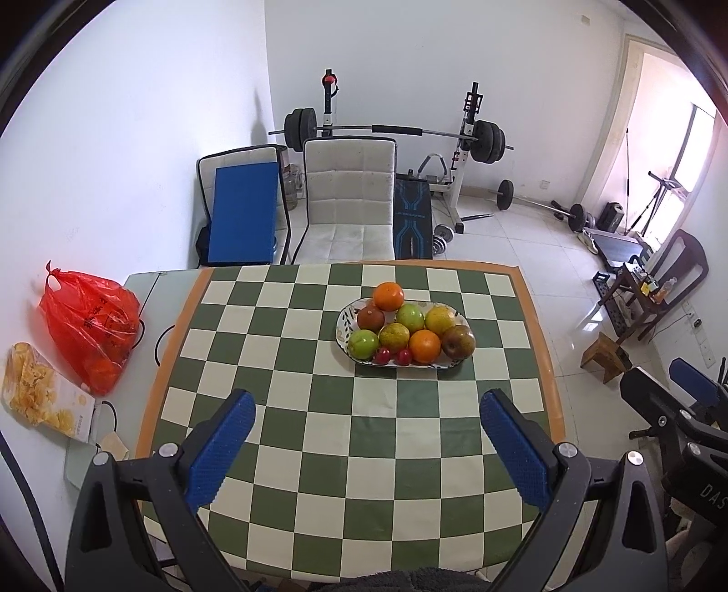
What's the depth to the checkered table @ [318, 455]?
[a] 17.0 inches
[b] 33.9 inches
a

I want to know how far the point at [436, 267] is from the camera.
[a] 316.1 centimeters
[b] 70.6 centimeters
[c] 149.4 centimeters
b

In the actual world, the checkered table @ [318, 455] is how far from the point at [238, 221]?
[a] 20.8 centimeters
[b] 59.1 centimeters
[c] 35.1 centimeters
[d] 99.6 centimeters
d

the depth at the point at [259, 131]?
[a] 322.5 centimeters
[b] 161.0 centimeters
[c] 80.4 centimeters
b

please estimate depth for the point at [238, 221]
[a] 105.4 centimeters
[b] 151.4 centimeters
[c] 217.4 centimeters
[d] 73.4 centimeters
a

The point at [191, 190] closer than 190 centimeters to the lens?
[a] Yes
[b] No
a

